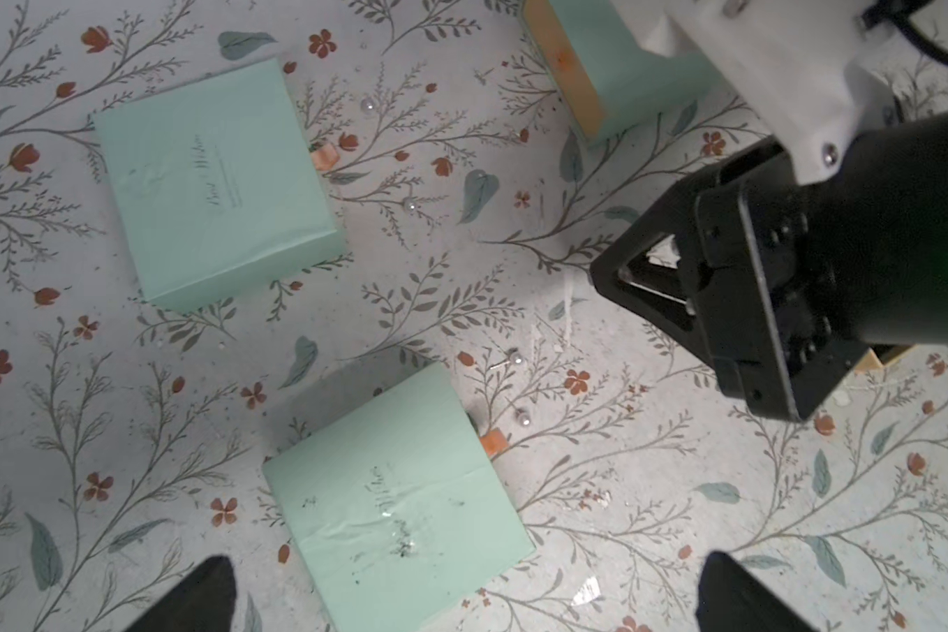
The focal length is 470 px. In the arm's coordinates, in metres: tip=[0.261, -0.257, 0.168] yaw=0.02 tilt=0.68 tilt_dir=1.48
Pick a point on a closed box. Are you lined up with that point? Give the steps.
Closed box: pixel (394, 519)
Spot straight below the gripper: (440, 490)
Error right in the picture: about -0.020 m
Error up in the picture: about -0.011 m
Picture right, in the arm's axes = (cos(yaw), sin(yaw)) = (cos(0.02), sin(0.02)) = (1.000, 0.020)
Picture up, in the arm's axes = (-sin(yaw), cos(yaw)) = (-0.020, 1.000)
Move = error right * picture right + error up * picture up = -0.020 * (1.000, 0.020) + (-0.011) * (-0.020, 1.000) = (-0.020, -0.011) m
New position = tip + move = (0.261, -0.257) + (-0.020, -0.011) = (0.241, -0.268) m
Distance to move = sqrt((-0.020)^2 + (-0.011)^2) = 0.023 m
Lined up (within 0.02 m)? 0.023 >= 0.02, so no
